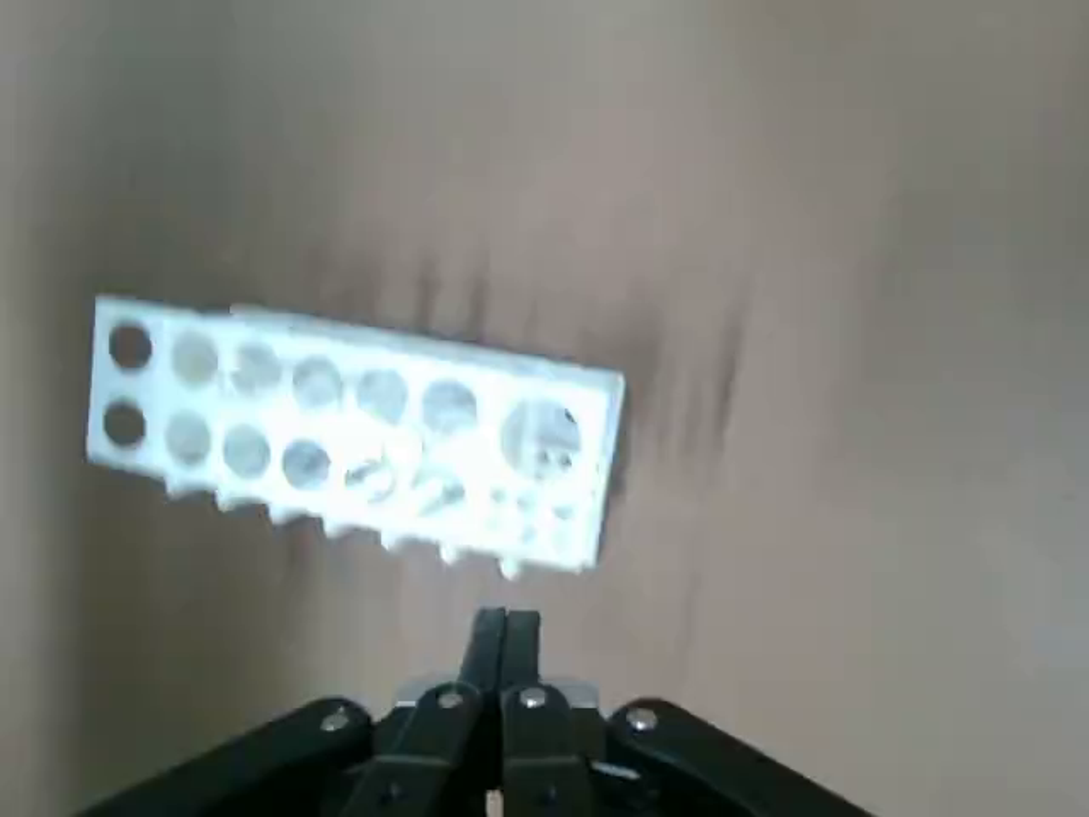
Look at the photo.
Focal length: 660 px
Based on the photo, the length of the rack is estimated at 23.8 centimetres.
